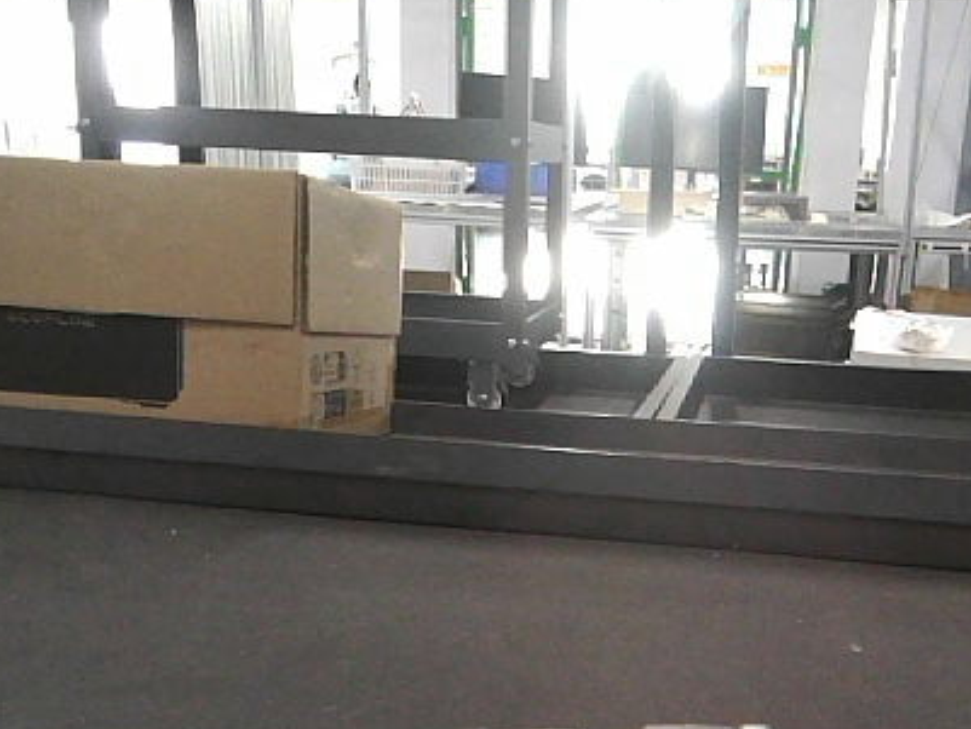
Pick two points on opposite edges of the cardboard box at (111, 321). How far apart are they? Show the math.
Real size ≈ 21.5 cm
Opposite edges: (105, 409), (122, 165)
Size in pixels = √((122 - 105)² + (409 - 165)²) = 245 px
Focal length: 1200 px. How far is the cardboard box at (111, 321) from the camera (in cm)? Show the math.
Distance from the camera = focal length · real size / size in pixels = 1200 · 21.5 / 245 = 105.3 cm
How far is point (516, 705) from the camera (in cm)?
73.5
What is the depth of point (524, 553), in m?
0.986
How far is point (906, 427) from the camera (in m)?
1.747
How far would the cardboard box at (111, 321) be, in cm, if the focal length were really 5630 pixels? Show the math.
Distance from the camera = focal length · real size / size in pixels = 5630 · 21.5 / 245 = 494.1 cm
